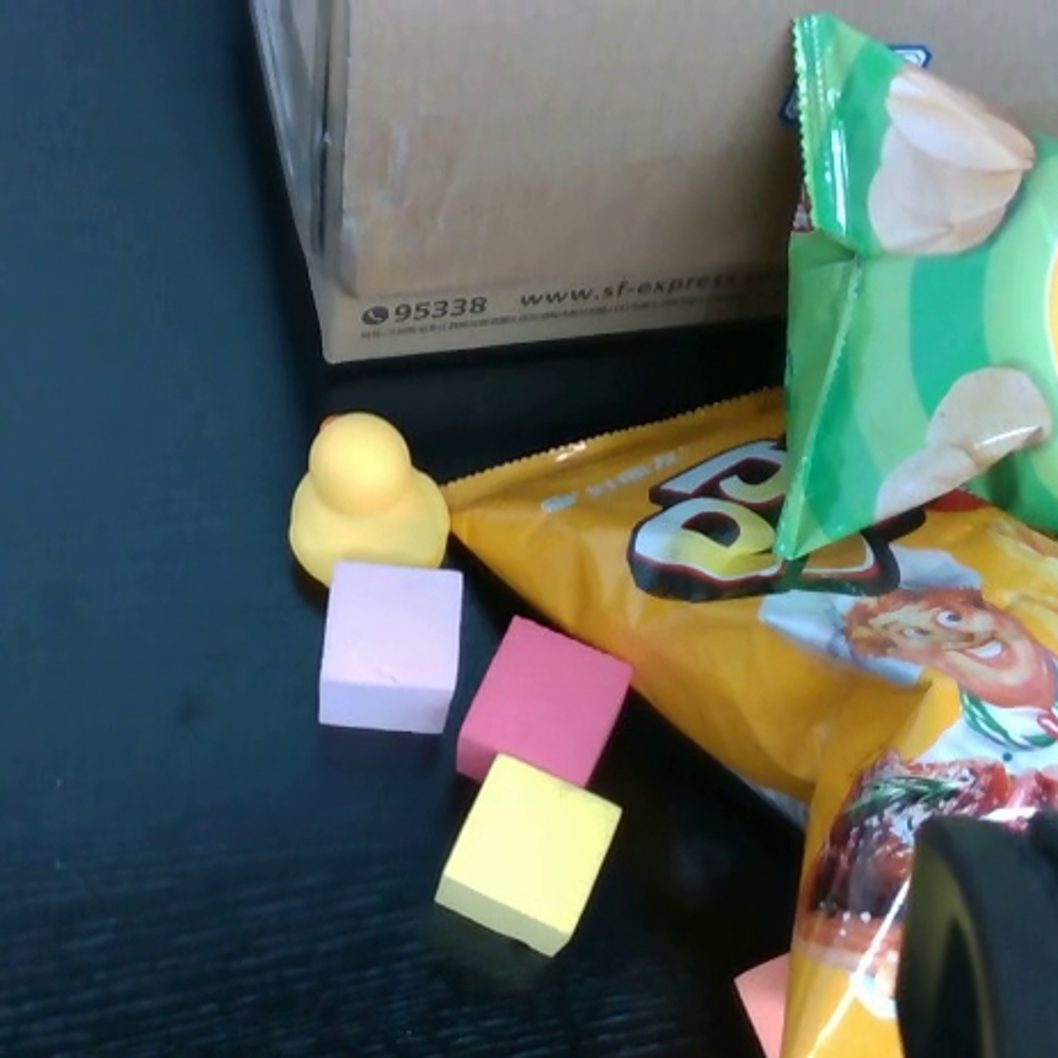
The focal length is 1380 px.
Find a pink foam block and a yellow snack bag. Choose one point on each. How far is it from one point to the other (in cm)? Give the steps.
Pink foam block: pixel (547, 702), depth ≈ 37.1 cm
Yellow snack bag: pixel (944, 663), depth ≈ 30.4 cm
Offset in the image plane ≈ 8.5 cm
Depth offset = 37.1 − 30.4 = 6.7 cm
Total distance = √(offset in the image plane² + depth offset²) = √(8.5² + 6.7²) = 10.8 cm
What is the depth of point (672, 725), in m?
0.407
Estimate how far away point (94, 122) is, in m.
0.500
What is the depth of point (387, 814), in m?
0.390
